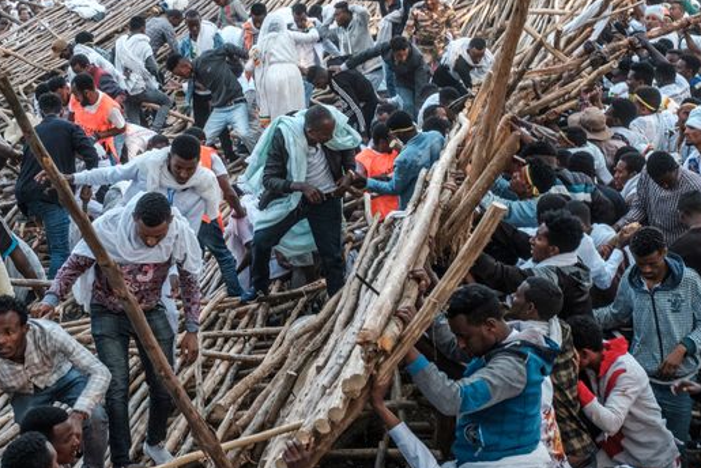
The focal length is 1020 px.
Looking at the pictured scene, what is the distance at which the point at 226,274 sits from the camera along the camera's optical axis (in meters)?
6.84

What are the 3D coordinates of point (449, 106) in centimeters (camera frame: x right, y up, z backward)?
(80, 102, -822)

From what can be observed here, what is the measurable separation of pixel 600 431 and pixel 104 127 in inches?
204

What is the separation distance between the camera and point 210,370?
18.5 feet

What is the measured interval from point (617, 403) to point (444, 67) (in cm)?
614

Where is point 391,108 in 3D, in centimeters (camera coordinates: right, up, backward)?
(37, 115, -933)

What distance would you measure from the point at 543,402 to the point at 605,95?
6910 millimetres

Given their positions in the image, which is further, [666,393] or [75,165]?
[75,165]

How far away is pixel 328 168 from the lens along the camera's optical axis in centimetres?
648

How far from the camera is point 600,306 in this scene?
5.87 metres

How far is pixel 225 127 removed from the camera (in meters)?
9.99

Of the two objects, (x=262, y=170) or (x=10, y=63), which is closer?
(x=262, y=170)

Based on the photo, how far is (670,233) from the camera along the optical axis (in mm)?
6224

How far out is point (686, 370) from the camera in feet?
16.8

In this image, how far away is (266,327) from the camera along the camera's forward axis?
6.29m

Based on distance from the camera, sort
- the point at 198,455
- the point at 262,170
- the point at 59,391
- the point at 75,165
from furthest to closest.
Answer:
the point at 75,165, the point at 262,170, the point at 59,391, the point at 198,455

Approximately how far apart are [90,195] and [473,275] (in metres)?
3.56

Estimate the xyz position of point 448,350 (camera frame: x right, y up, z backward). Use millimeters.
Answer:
(442, -525, -4624)

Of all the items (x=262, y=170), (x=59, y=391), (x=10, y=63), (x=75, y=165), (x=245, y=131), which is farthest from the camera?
(x=10, y=63)

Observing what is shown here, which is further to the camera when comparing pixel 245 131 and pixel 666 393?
pixel 245 131

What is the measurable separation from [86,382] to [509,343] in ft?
6.01

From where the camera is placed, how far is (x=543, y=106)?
29.0 feet

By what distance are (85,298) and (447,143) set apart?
2925 mm
